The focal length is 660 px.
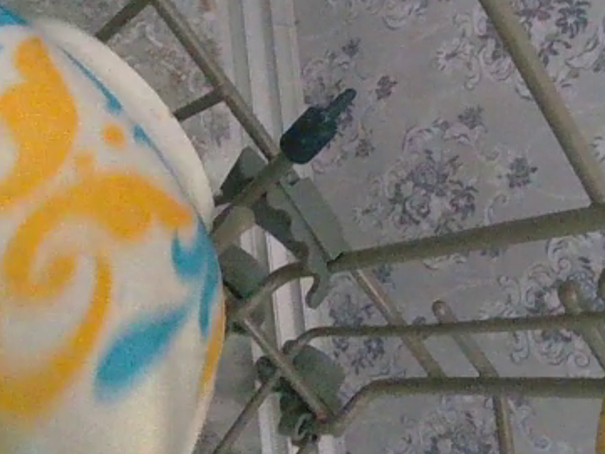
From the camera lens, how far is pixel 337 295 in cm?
32.0

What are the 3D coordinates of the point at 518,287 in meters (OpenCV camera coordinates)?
(0.086, 0.024, 0.256)

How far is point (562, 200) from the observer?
24.1cm

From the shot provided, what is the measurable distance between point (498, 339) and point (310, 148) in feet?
0.491

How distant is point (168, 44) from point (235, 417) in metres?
0.144

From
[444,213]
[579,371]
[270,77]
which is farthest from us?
[270,77]

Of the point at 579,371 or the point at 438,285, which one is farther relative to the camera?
the point at 438,285

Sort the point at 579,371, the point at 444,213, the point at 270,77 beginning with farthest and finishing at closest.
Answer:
the point at 270,77, the point at 444,213, the point at 579,371

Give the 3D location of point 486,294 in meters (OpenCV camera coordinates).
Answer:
(0.076, 0.028, 0.267)

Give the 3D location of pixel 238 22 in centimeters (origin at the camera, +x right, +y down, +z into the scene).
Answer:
(-3.1, -10.0, 31.7)

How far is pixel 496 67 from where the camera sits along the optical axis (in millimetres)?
262

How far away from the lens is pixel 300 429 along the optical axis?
23.6 cm

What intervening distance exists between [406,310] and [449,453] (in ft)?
0.209

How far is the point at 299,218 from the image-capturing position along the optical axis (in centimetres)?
18.1

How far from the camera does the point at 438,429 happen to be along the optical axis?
0.289 metres

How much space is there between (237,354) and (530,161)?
13.6cm

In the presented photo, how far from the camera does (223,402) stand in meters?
0.246

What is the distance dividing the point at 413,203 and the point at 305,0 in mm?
134

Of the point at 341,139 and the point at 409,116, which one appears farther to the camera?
the point at 341,139

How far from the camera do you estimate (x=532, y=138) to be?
250 mm

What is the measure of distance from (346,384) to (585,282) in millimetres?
134

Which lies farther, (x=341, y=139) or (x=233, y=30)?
(x=341, y=139)

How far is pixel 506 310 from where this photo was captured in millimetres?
260
